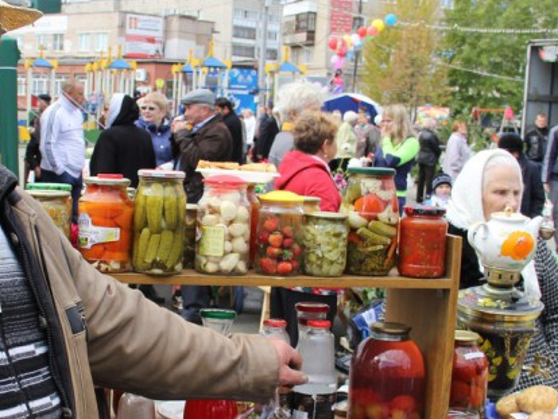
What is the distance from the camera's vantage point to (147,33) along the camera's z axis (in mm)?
73857

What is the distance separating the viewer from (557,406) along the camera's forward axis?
3.02 metres

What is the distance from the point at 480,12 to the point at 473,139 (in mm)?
21599

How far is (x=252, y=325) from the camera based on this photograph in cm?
724

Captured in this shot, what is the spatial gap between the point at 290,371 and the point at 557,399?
4.29 feet

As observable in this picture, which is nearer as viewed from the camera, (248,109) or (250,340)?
(250,340)

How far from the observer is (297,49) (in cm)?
7444

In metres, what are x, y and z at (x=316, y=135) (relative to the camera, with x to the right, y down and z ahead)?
(0.22, -0.44, 5.33)

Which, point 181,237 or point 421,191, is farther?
point 421,191

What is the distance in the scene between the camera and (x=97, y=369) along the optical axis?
1861mm

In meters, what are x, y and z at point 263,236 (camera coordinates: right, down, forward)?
(-0.04, 0.07, 2.41)

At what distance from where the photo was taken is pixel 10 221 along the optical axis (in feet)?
5.24

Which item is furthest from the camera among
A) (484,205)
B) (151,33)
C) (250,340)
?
(151,33)

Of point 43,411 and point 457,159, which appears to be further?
point 457,159

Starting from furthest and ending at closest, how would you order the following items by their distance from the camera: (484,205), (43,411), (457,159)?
(457,159) > (484,205) > (43,411)

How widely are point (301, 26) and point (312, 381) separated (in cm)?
7310

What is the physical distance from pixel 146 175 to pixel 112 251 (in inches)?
8.7

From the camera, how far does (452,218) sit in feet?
10.6

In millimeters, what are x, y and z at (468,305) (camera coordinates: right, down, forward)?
(625, 320, 2955)

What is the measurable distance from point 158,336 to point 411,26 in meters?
40.1

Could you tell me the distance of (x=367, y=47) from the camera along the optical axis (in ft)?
143

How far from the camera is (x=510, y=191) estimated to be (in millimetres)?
3219

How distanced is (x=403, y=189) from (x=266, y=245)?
8.77 meters
